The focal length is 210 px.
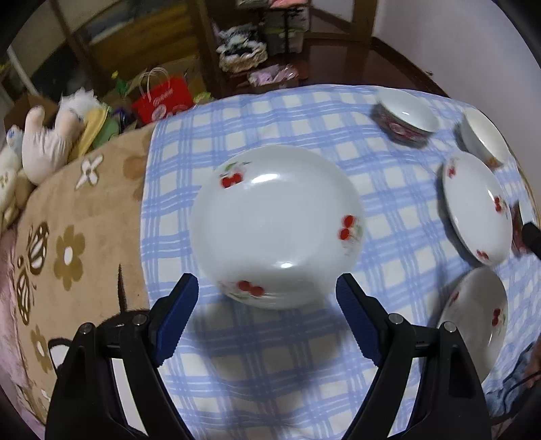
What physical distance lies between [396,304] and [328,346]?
0.287 feet

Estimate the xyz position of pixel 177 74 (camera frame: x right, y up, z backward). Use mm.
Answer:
(-422, 681, -727)

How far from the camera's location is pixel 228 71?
2.932 ft

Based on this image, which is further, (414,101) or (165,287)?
(414,101)

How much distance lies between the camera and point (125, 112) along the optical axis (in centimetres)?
61.4

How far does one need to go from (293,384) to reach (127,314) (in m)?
0.214

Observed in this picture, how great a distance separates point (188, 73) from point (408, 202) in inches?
39.26

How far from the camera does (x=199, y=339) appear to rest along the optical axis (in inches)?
7.28

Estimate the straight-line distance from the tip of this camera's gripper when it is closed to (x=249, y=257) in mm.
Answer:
93

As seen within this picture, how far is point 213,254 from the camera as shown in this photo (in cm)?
22.0

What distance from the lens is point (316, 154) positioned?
0.234 m

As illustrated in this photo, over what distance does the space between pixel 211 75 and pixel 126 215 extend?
1.102 metres

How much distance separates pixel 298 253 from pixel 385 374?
177mm

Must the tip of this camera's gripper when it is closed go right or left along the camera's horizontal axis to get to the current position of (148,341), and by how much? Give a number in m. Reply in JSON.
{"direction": "left", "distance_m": 0.046}

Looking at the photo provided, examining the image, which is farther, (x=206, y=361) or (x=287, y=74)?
(x=287, y=74)

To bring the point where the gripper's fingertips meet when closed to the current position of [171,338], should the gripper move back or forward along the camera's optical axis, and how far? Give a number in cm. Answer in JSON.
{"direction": "back", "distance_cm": 6.0}

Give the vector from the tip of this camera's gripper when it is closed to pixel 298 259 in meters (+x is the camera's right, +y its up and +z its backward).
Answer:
(0.033, -0.006, -0.087)

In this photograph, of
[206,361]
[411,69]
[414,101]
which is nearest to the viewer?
[206,361]

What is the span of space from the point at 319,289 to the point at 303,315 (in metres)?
0.031

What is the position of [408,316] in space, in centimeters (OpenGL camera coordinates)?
(15.9, -10.9, -17.8)

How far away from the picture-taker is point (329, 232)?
0.225 metres

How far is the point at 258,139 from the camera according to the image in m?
0.280

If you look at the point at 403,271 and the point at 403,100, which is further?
the point at 403,100

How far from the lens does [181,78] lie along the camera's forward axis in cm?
64.3

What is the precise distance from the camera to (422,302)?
181mm

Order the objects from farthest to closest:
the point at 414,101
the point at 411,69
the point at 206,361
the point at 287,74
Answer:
the point at 411,69, the point at 287,74, the point at 414,101, the point at 206,361

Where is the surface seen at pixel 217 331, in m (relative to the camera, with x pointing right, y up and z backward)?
(-0.053, -0.115, -0.189)
